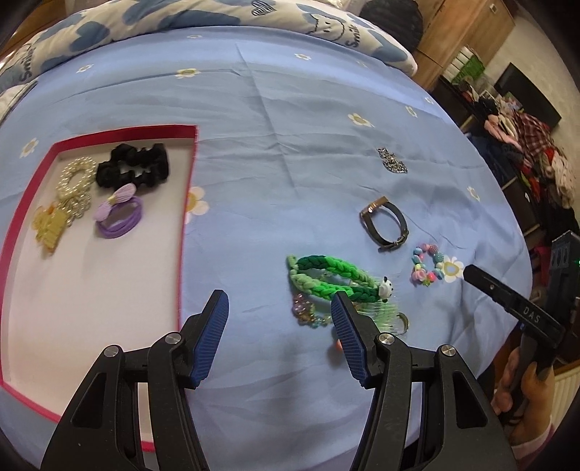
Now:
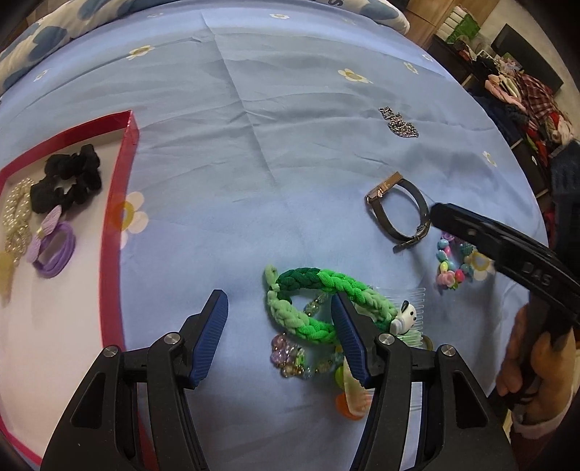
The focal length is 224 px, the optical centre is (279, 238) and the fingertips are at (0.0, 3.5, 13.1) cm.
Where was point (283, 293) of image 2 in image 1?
[300, 270]
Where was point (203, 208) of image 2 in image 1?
[249, 206]
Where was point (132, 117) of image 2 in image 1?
[197, 131]
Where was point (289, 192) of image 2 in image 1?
[307, 203]
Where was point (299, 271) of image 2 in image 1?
[312, 256]
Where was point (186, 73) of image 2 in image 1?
[230, 102]
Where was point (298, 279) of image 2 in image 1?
[311, 260]
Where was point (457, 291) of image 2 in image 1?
[429, 287]
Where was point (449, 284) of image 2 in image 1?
[421, 279]
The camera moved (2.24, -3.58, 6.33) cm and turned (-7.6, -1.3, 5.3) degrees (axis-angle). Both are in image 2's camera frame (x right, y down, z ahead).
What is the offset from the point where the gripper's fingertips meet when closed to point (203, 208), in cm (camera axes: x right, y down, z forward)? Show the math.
Same point in image 1: (249, 206)
Lens distortion: small
Corrected for the turn = (249, 206) rotated by (7.6, 1.3, -5.3) degrees = (249, 178)
Parallax in x = 249 - 203 = 46 px
Pixels from centre = 249 - 279 = -30 px
Depth = (focal length × move right - pixels from centre × move ahead) / parallax = (224 × 2.24 - (-30) × 6.33) / 46 = (501.76 - (-189.9)) / 46 = 691.66 / 46 = 15.0 cm
Right of the camera ≈ -5.4 cm
Down from the camera ≈ -2.1 cm
Offset = (right, down, depth) - fingertips = (-5.4, -2.1, 15.0) - (0.0, 3.5, 13.1) = (-5.4, -5.6, 1.9) cm
If I closed now, would that point be between the fingertips? no
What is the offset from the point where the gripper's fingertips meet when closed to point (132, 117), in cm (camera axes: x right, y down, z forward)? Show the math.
Same point in image 1: (197, 131)
Lens distortion: too large to triangulate
Depth by eye ≈ 13.0 cm
Right of the camera ≈ -11.8 cm
Down from the camera ≈ -9.7 cm
Offset = (right, down, depth) - fingertips = (-11.8, -9.7, 13.0) - (0.0, 3.5, 13.1) = (-11.8, -13.2, -0.1) cm
If I closed now, would that point be between the fingertips? no
